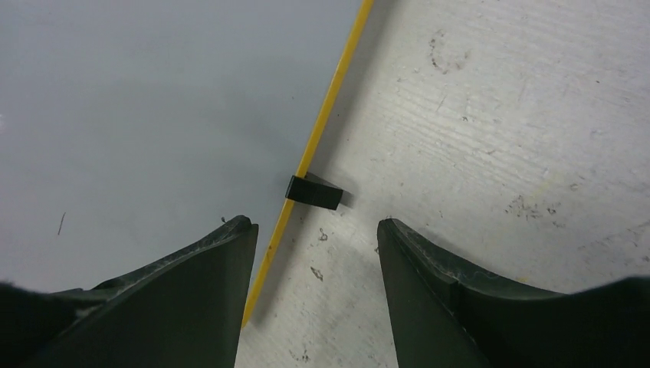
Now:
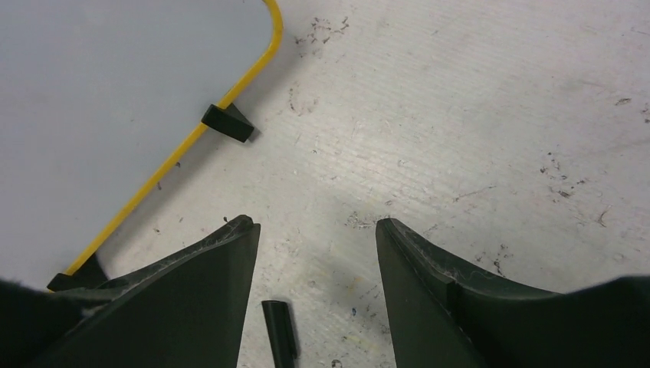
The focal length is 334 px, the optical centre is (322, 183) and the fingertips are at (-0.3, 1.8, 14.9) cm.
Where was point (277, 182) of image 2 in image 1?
[414, 156]
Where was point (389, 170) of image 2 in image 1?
[576, 144]
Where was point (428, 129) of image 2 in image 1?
[645, 87]
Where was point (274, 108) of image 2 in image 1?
[409, 65]
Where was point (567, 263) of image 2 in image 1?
out of view
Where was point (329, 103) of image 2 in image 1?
[486, 56]
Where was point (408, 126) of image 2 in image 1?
[610, 84]
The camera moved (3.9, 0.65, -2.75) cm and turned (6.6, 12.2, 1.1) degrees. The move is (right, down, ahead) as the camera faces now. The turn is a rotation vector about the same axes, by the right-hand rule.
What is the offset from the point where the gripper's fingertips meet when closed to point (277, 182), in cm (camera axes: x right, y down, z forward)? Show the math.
In image 1: (414, 156)
Lens distortion: small
Without the rotation = (414, 156) rotated by (-6.6, -12.2, -1.1) degrees = (340, 194)
Shift in x = 340 - 277 = 63 px
Pixels from centre = 340 - 322 = 18 px
Depth = (focal length × move right - pixels from centre × move ahead) / shift = (334 × 3.9 - 18 × (-2.75)) / 63 = (1302.6 - (-49.5)) / 63 = 1352.1 / 63 = 21.5 cm
Right of the camera = (x - centre x) × depth / focal length = (277 - 322) × 21.5 / 334 = -2.9 cm
Down from the camera = (y - centre y) × depth / focal length = (182 - 183) × 21.5 / 334 = -0.1 cm
From the fingertips = (right, down, depth) - fingertips = (-2.9, -0.1, 21.5) - (-0.3, 1.8, 14.9) = (-2.6, -1.9, 6.6) cm
Between the fingers? no
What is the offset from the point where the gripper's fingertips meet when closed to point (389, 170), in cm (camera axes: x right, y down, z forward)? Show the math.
In image 1: (576, 144)
Lens distortion: small
Without the rotation = (576, 144) rotated by (-6.6, -12.2, -1.1) degrees = (477, 182)
Shift in x = 477 - 389 = 88 px
Pixels from centre = 477 - 322 = 155 px
Depth = (focal length × move right - pixels from centre × move ahead) / shift = (334 × 3.9 - 155 × (-2.75)) / 88 = (1302.6 - (-426.25)) / 88 = 1728.85 / 88 = 19.6 cm
Right of the camera = (x - centre x) × depth / focal length = (389 - 322) × 19.6 / 334 = 3.9 cm
Down from the camera = (y - centre y) × depth / focal length = (170 - 183) × 19.6 / 334 = -0.8 cm
From the fingertips = (right, down, depth) - fingertips = (3.9, -0.8, 19.6) - (-0.3, 1.8, 14.9) = (4.2, -2.6, 4.7) cm
Between the fingers? no
